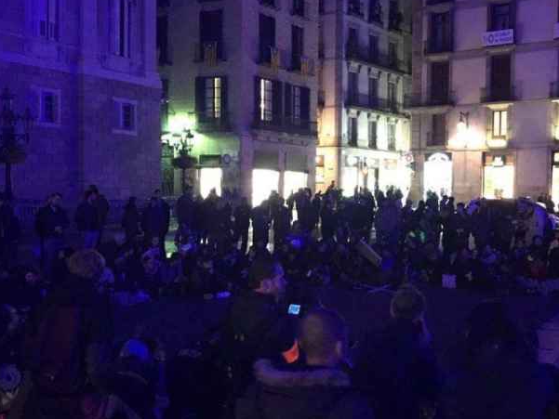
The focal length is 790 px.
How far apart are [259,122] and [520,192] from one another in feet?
48.2

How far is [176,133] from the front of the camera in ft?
132

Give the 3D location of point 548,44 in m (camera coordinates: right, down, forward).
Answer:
(14.35, -8.86, 41.70)

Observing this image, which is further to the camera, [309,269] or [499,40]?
[499,40]

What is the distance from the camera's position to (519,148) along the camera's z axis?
4238cm

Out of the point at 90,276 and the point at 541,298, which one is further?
the point at 541,298

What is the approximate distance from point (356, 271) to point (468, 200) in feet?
95.8

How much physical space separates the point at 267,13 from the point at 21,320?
3359cm

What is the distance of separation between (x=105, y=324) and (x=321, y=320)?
6.03ft

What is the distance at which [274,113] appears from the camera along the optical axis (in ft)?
135

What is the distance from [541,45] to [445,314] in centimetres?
3272

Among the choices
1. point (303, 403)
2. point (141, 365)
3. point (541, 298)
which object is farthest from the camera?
point (541, 298)

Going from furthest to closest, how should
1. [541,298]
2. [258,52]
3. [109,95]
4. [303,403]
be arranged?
1. [258,52]
2. [109,95]
3. [541,298]
4. [303,403]

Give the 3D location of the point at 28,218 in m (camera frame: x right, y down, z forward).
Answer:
(-6.84, 0.26, 22.25)

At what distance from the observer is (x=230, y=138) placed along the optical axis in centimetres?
3910

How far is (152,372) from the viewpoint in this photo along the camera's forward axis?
5868 mm

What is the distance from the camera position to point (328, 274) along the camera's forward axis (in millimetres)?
16705

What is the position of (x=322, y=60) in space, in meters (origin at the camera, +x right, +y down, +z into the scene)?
(2.60, -8.98, 48.09)

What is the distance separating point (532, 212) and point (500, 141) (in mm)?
24200

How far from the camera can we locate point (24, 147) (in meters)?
22.5

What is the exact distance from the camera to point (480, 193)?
44013 mm

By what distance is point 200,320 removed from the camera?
41.7ft

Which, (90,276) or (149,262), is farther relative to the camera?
(149,262)
